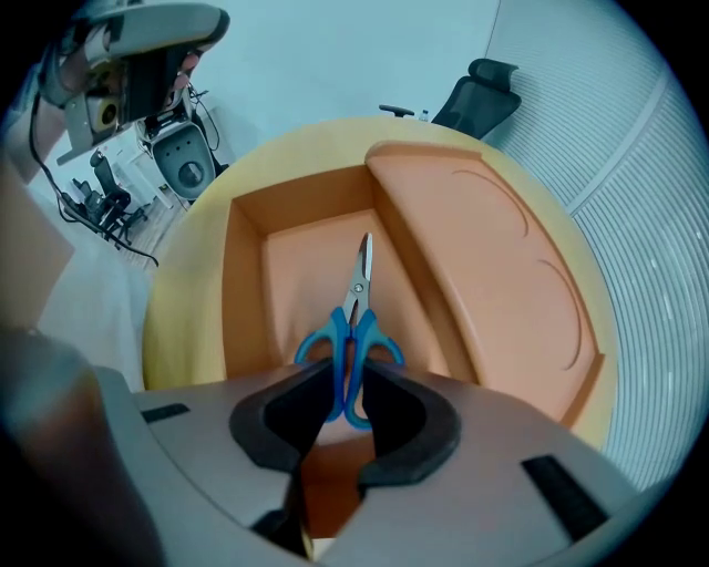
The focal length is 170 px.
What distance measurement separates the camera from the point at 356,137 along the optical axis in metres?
0.297

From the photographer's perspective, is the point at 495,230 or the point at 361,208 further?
the point at 361,208

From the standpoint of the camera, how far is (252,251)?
0.150 m

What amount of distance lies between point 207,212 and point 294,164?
15.8cm

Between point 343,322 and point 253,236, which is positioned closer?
point 343,322

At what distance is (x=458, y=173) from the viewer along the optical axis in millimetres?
137

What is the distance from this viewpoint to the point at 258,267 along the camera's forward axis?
15.5 cm

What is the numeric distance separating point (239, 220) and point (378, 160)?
14.4 cm

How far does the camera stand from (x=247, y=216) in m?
0.149

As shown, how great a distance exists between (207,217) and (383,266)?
10.11 inches

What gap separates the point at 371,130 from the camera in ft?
1.066

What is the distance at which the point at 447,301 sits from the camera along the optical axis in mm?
93

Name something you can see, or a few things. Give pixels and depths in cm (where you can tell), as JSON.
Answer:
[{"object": "black office chair", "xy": [479, 91]}, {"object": "flat lid", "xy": [479, 239], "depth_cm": 10.5}, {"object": "orange box", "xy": [239, 277], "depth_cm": 12.2}]

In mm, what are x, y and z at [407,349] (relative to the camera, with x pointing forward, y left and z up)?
(123, -41, -55)

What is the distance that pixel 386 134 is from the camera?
0.314m

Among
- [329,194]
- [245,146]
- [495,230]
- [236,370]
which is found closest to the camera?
[236,370]

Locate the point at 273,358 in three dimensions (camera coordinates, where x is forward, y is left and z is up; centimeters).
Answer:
(12.5, 6.9, -6.6)

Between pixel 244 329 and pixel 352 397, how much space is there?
0.091m
